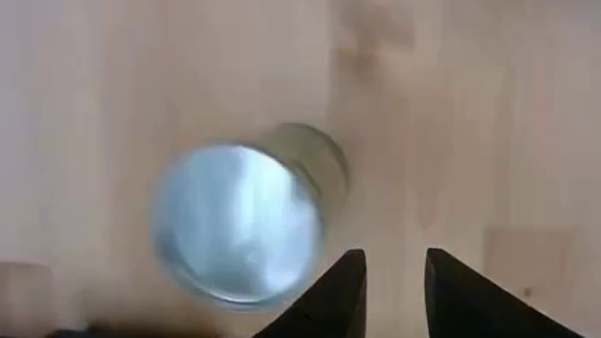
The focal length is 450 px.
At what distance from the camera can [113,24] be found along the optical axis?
0.271 meters

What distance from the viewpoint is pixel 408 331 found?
26.6 cm

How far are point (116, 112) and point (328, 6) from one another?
140 millimetres

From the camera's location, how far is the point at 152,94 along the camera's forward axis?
0.273m

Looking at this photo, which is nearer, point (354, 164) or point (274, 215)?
point (274, 215)

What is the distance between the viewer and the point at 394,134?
9.70 inches

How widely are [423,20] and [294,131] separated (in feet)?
0.301

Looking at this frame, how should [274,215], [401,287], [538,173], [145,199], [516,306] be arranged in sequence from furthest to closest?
[145,199]
[401,287]
[538,173]
[274,215]
[516,306]

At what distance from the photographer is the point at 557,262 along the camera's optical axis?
0.240 metres

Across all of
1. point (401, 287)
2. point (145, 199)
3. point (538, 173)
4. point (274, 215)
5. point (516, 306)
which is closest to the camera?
point (516, 306)

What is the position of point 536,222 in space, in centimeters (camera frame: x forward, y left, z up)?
(23.9, -13.4, -3.0)

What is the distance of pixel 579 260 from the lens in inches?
9.34

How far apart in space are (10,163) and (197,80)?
139 millimetres

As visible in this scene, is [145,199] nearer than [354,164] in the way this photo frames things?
No

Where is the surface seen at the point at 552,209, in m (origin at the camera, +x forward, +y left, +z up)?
(0.236, -0.142, -0.022)

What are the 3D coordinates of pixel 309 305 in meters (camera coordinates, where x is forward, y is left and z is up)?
(0.074, -0.002, -0.023)

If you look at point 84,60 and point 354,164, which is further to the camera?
point 84,60

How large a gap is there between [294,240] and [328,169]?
0.072 metres

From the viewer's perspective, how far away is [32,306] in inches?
12.67

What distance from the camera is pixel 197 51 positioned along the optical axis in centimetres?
26.2

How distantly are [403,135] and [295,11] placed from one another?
89 mm

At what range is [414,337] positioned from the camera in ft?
0.873

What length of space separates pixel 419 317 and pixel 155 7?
0.778 feet
